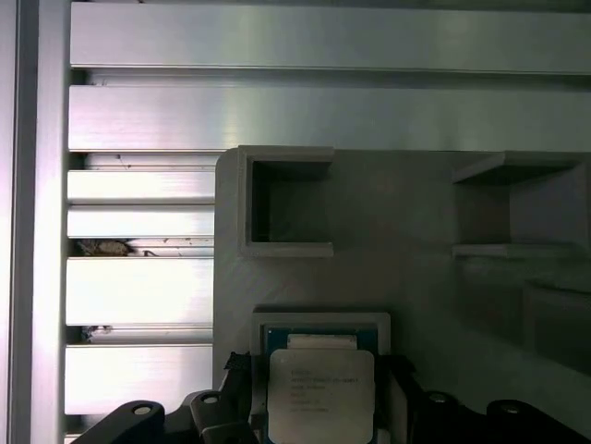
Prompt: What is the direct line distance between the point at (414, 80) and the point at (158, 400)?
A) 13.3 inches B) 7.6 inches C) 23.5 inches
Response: B) 7.6 inches

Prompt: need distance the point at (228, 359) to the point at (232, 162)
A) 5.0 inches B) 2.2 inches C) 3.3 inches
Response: C) 3.3 inches

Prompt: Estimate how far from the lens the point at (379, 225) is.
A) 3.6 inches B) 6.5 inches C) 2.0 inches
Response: B) 6.5 inches

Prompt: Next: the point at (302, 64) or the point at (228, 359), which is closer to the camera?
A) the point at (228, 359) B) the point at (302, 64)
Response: A) the point at (228, 359)

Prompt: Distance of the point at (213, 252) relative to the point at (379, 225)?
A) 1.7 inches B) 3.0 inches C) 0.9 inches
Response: B) 3.0 inches

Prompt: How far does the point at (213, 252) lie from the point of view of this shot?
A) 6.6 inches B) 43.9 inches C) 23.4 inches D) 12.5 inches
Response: A) 6.6 inches

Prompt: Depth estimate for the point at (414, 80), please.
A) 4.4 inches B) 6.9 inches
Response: B) 6.9 inches

